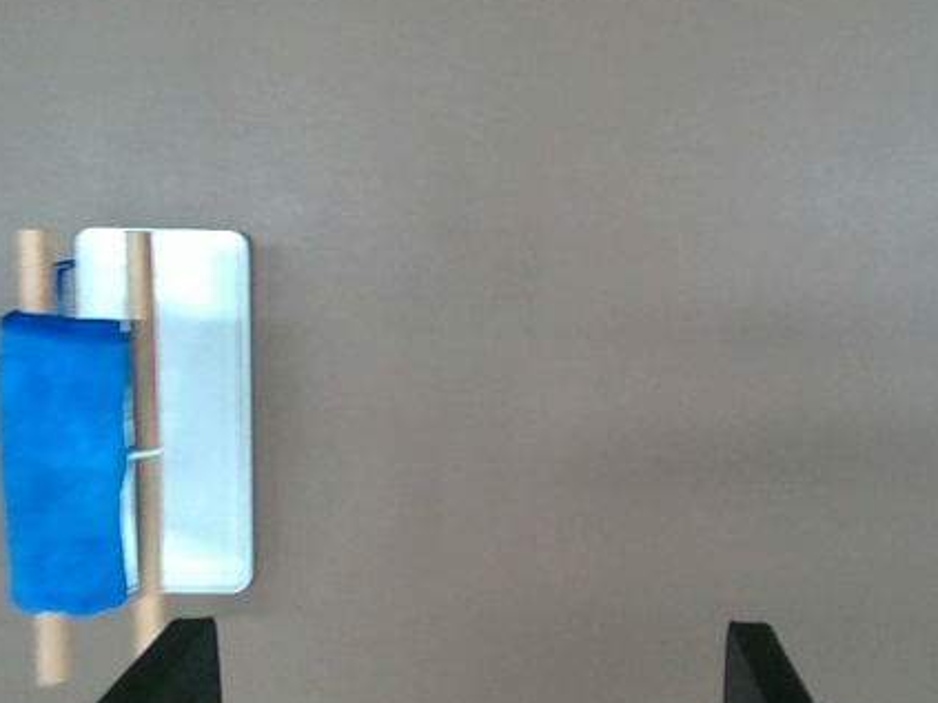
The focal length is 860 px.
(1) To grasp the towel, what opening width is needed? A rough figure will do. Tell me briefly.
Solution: A gripper closing on the towel needs an opening of about 59 millimeters.
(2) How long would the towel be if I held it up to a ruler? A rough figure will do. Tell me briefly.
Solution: The estimated length of the towel is 153 millimeters.
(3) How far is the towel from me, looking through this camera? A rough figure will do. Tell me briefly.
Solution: Relative to the camera, the towel sits at a depth of 422 millimeters.
